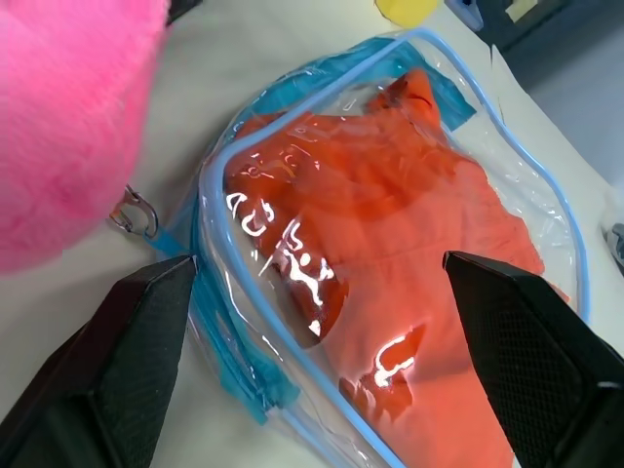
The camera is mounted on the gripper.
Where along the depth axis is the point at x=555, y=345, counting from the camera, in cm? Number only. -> 6.1
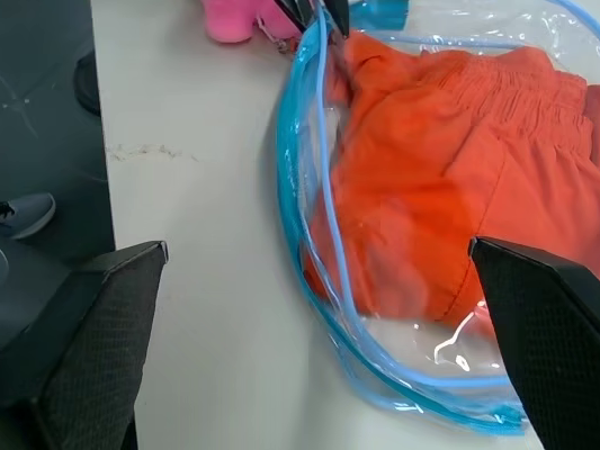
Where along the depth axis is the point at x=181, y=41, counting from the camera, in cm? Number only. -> 31.9
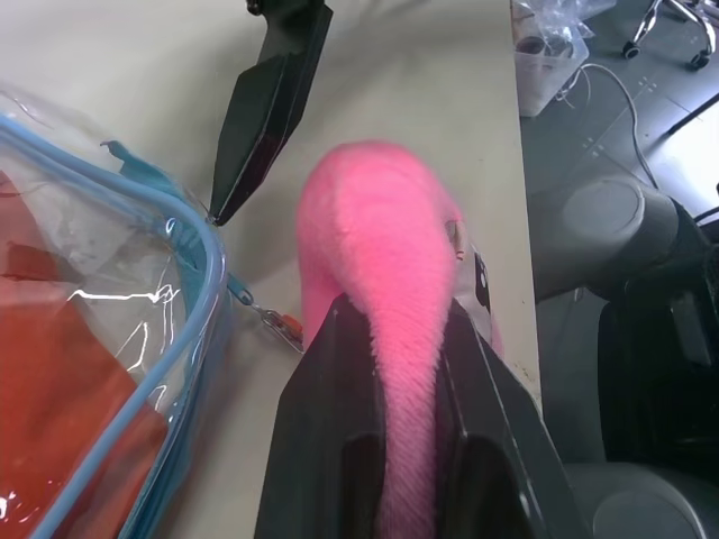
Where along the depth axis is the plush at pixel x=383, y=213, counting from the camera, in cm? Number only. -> 7.9
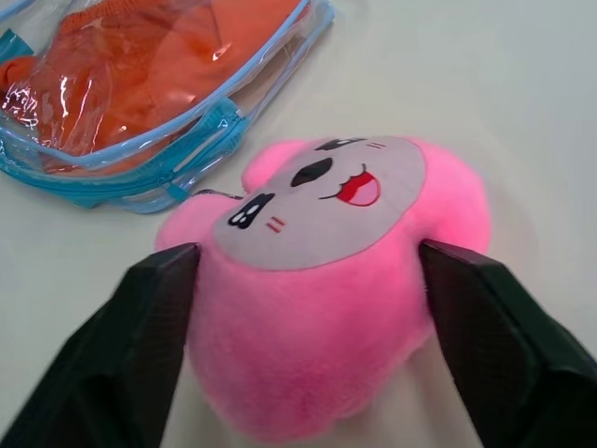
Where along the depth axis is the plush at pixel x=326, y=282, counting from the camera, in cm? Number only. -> 7.9
